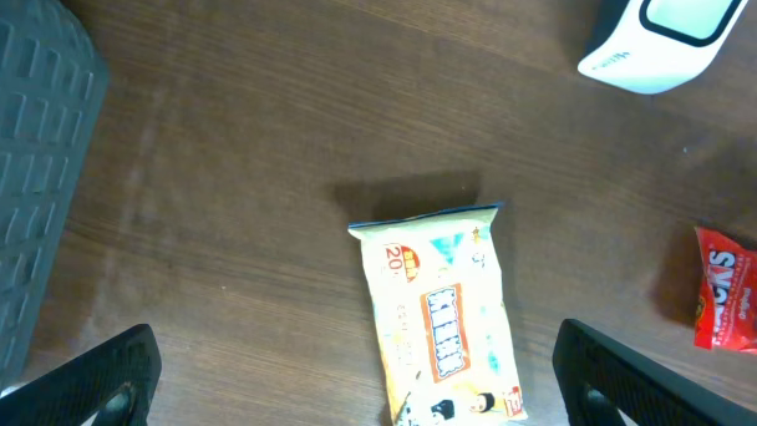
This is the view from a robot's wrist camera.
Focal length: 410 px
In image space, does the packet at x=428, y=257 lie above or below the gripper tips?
The packet at x=428, y=257 appears above the gripper tips in the image.
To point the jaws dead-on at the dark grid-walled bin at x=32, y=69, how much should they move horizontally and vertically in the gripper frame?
The gripper should go 0.195 m left and 0.039 m up.
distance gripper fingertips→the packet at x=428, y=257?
approx 0.259 m
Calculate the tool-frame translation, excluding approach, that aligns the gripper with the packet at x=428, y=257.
Aligning the claw with the packet at x=428, y=257 in the tool frame takes 0.060 m right and 0.122 m down.
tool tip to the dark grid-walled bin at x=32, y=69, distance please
Distance is 0.268 m.
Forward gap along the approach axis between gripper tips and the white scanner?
0.293 m more.
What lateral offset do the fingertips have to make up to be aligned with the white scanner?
Roughly 0.254 m right for the white scanner.
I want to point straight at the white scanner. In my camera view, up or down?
Looks like up.
